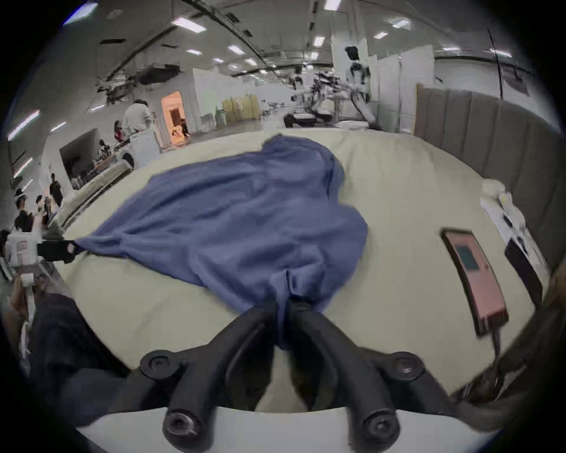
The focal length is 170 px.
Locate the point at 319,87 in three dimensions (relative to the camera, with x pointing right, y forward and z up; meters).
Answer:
(0.803, 2.779, 3.055)

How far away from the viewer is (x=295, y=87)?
276.2 cm

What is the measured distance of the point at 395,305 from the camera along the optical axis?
12.1cm

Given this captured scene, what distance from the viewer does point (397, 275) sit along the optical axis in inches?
5.66

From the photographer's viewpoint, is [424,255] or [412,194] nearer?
[424,255]

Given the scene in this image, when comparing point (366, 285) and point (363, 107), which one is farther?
point (363, 107)

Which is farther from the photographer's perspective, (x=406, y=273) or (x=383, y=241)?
(x=383, y=241)

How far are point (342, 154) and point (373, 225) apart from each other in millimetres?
303

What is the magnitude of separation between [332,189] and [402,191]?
0.141 meters

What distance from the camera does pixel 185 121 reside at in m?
5.457

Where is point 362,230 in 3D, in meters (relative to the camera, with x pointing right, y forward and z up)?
(0.096, 0.186, -0.005)

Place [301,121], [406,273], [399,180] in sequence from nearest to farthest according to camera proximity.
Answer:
[406,273]
[399,180]
[301,121]

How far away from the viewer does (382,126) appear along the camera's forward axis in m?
2.855

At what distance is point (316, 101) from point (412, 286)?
16.945ft

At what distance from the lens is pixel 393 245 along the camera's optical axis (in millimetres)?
173

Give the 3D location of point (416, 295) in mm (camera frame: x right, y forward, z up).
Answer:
(133, 122, -68)

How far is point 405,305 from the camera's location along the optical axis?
0.119 metres

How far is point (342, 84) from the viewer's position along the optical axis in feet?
5.197

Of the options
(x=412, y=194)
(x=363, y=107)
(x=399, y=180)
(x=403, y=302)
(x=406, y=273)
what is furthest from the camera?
(x=363, y=107)

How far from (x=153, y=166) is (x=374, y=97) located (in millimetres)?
4297

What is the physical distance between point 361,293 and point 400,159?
1.487 ft

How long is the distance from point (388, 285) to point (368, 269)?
0.028 m

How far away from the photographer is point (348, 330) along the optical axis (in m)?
0.117
